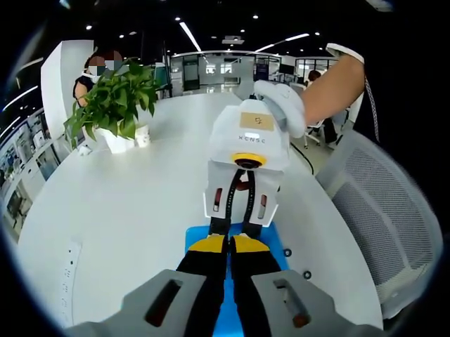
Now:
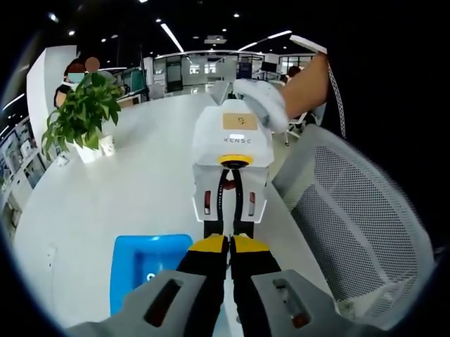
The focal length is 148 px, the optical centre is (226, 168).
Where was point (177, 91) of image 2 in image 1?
[195, 90]
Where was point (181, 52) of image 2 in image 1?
[198, 51]
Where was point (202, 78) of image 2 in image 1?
[218, 78]
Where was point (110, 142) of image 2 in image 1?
[146, 133]
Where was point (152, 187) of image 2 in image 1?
[204, 179]
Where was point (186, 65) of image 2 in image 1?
[203, 65]
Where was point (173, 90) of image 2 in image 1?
[190, 89]
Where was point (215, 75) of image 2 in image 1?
[231, 75]
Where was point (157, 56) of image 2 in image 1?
[174, 55]
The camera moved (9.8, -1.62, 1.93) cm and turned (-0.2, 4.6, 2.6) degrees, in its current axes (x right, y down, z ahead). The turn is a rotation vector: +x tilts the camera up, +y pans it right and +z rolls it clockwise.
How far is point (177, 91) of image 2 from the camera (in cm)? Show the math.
Match in image 1: (195, 90)
Lens distortion: too large to triangulate
Estimated depth ≈ 466.9 cm
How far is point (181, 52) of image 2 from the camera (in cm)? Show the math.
Match in image 1: (198, 51)
Lens distortion: too large to triangulate
Estimated depth ≈ 396.3 cm
